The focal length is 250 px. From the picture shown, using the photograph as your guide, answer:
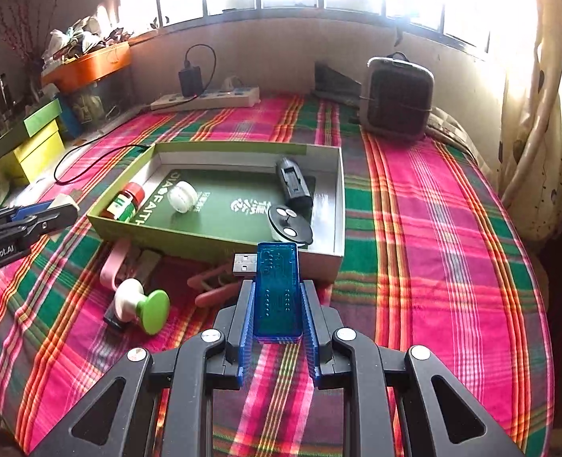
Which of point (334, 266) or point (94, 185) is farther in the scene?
point (94, 185)

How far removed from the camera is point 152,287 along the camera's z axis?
0.18 meters

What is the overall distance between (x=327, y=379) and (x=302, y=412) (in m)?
0.09

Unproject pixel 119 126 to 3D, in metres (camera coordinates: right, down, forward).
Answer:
(-0.395, -0.249, 0.468)

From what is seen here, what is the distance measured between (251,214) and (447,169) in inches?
11.88

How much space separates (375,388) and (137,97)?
0.81 metres

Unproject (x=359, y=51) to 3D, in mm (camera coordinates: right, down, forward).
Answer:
(172, -380, 410)

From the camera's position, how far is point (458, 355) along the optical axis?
5.17 inches

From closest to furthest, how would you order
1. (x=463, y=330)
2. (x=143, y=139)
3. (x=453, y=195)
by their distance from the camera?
(x=463, y=330)
(x=453, y=195)
(x=143, y=139)

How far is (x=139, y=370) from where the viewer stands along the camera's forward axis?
5.5 cm

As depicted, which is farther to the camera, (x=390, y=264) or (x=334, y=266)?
(x=390, y=264)

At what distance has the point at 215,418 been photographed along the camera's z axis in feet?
0.38

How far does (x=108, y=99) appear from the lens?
473 mm

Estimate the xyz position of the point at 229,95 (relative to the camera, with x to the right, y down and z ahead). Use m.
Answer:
(-0.107, -0.278, 0.452)

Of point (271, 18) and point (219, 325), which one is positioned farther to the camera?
point (271, 18)

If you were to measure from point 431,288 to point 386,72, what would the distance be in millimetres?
304

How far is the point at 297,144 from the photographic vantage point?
26.0 cm

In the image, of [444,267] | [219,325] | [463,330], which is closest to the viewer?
[219,325]

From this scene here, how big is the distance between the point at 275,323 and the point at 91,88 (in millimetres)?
682

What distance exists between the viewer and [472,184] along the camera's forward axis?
281 millimetres

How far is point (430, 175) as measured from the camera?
28.8cm

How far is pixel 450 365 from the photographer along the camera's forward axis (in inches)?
5.02

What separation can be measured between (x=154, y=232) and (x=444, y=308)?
244 mm
